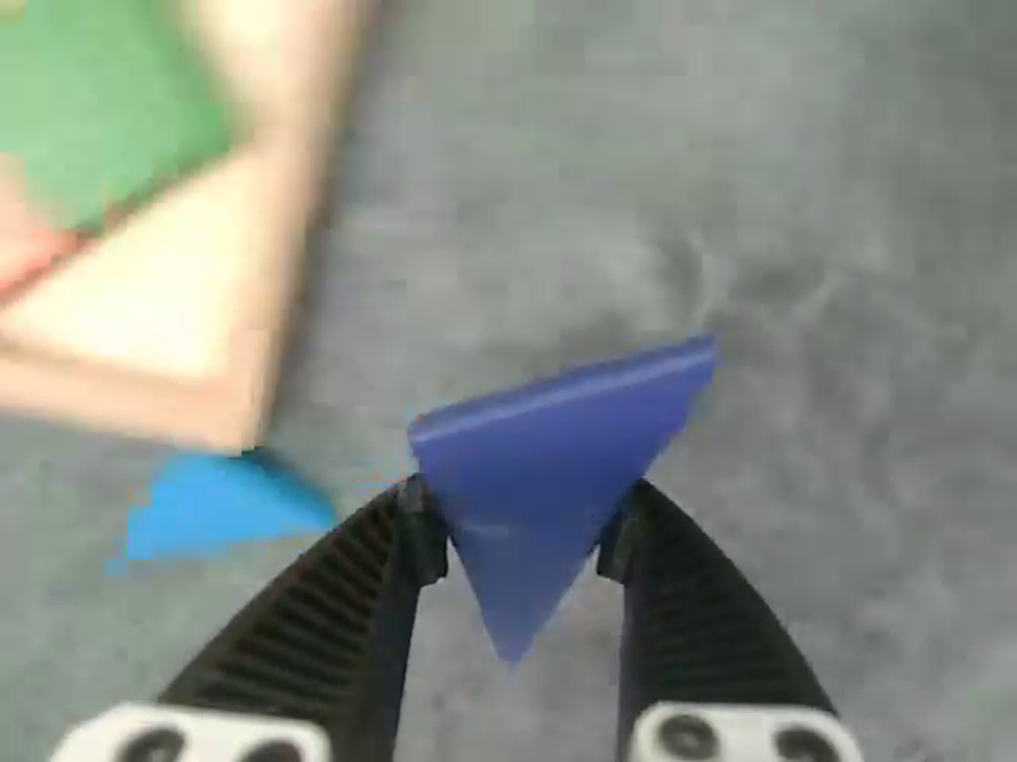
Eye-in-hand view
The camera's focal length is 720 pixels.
[request] wondering how long the light blue triangle is
Answer in centimetres.
[reply] 4 centimetres
[request] Please report the distance between the lens and the light blue triangle. Answer in centimetres.
[reply] 15 centimetres
